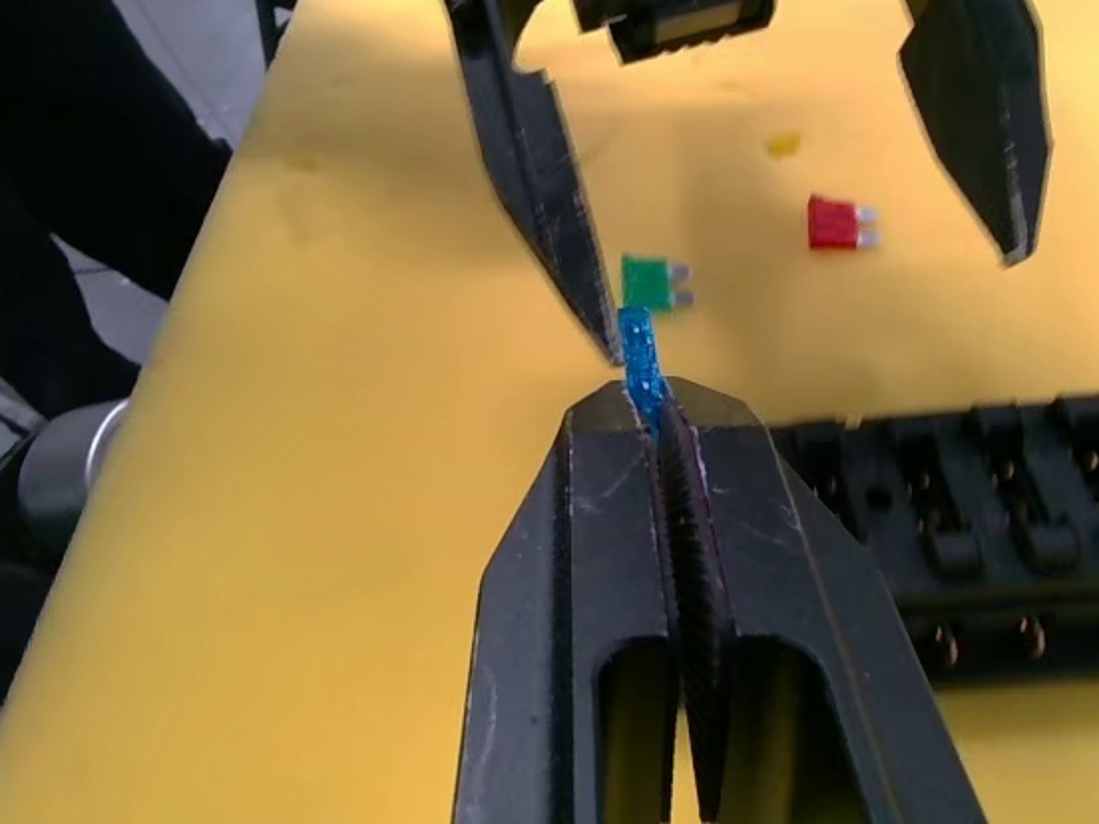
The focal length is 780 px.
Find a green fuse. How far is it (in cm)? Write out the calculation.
Location: (648, 283)
Endpoints: (622, 283), (683, 283)
Apparent size = 683 - 622 = 61 px
Actual size ≈ 1.7 cm
Distance = focal length * actual size / apparent size = 780 * 1.7 / 61 = 21.7 cm
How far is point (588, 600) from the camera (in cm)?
6.1
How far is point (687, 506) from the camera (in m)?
0.073
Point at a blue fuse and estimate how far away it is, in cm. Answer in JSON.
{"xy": [640, 367], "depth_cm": 10.0}
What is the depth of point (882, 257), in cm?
22.1
